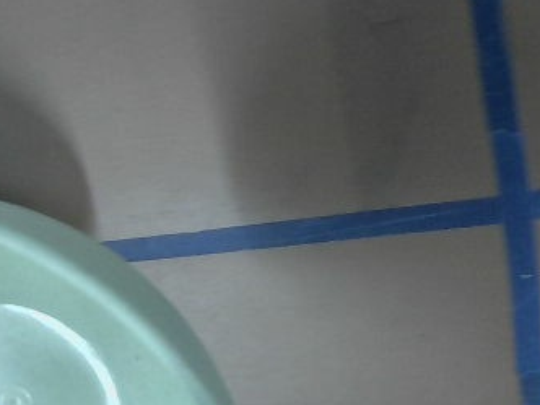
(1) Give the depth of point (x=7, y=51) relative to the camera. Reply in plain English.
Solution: Looking through the camera, point (x=7, y=51) is about 0.299 meters away.
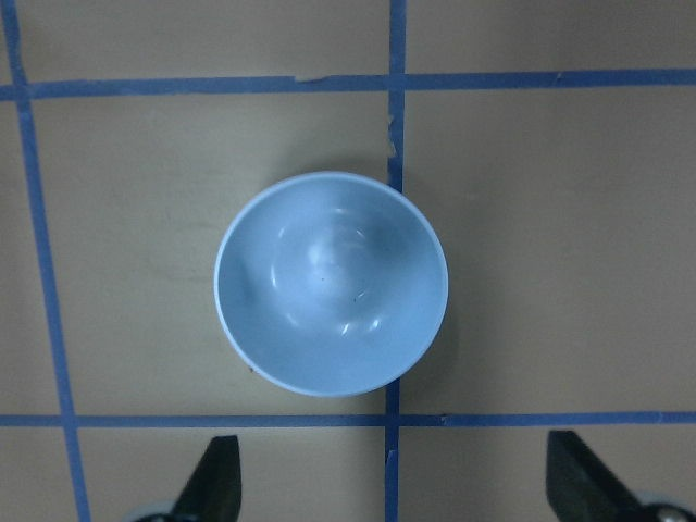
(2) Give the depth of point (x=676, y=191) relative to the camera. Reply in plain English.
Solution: Looking through the camera, point (x=676, y=191) is about 0.315 meters away.
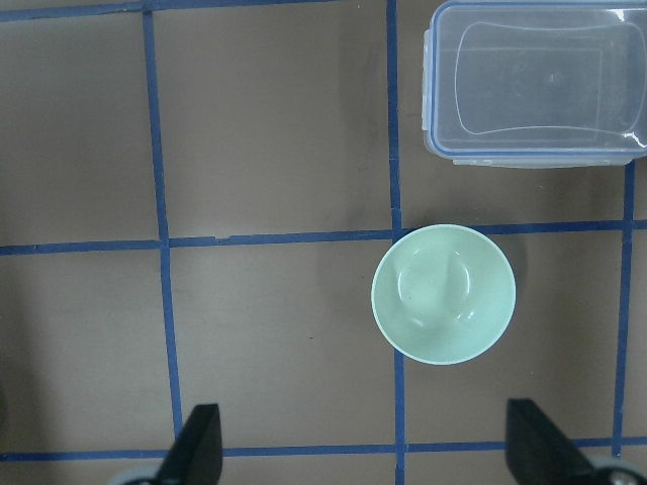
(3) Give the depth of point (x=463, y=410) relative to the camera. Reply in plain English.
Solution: Looking through the camera, point (x=463, y=410) is about 0.513 meters away.
